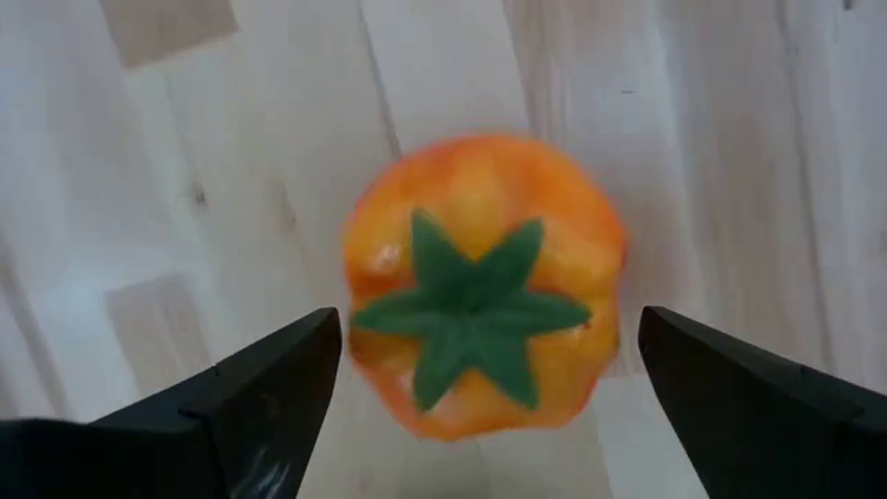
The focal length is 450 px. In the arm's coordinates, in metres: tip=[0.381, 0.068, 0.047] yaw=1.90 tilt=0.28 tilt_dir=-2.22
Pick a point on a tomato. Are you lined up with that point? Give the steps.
Tomato: pixel (477, 283)
Spot straight below the gripper: (492, 328)
Gap right in the picture ≈ -0.002 m
Gap up in the picture ≈ 0.013 m
Picture right, in the arm's axes = (cos(yaw), sin(yaw)) = (cos(1.90), sin(1.90)) = (-0.323, 0.946)
Picture up, in the arm's axes = (-sin(yaw), cos(yaw)) = (-0.946, -0.323)
Move = gap right × picture right + gap up × picture up = -0.002 × (-0.323, 0.946) + 0.013 × (-0.946, -0.323) = (-0.012, -0.006) m
New position = tip + move = (0.381, 0.068) + (-0.012, -0.006) = (0.369, 0.062) m
Distance to move = √((-0.012)² + (-0.006)²) = 0.013 m
Lined up (within 0.02 m)? 0.013 < 0.02, so yes
